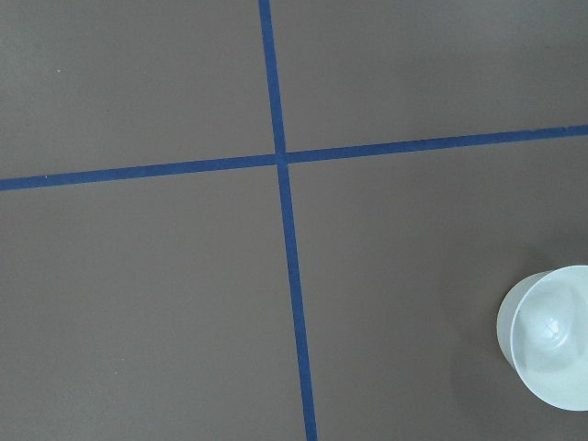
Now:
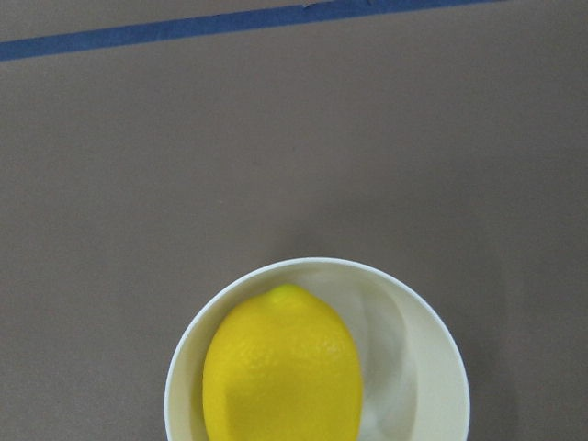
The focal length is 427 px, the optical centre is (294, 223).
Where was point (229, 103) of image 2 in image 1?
[504, 181]
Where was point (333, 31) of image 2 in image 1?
[558, 144]
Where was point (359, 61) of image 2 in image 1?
[572, 160]
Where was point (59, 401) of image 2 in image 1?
[407, 350]
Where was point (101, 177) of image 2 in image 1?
[433, 221]
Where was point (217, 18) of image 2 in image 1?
[498, 134]
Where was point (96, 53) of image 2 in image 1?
[430, 151]
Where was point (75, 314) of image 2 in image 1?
[418, 299]
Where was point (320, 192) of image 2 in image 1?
[551, 230]
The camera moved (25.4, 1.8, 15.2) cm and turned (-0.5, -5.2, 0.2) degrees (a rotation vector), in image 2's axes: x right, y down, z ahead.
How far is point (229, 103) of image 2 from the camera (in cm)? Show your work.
Same point in image 1: (504, 181)
Lens distortion: small
Without the rotation = (504, 181) rotated by (0.5, 5.2, -0.2) degrees = (555, 174)
Disparity in x = 555 - 229 = 326 px
Pixels from centre = 555 - 294 = 261 px
Depth = (focal length × move right - pixels from centre × move ahead) / disparity = (427 × 25.4 - 261 × 15.2) / 326 = (10845.8 - 3967.2) / 326 = 6878.6 / 326 = 21.1 cm
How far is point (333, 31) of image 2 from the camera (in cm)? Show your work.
Same point in image 1: (558, 144)
Lens distortion: small
Without the rotation = (558, 144) rotated by (0.5, 5.2, -0.2) degrees = (615, 134)
Disparity in x = 615 - 333 = 282 px
Pixels from centre = 615 - 294 = 321 px
Depth = (focal length × move right - pixels from centre × move ahead) / disparity = (427 × 25.4 - 321 × 15.2) / 282 = (10845.8 - 4879.2) / 282 = 5966.6 / 282 = 21.2 cm
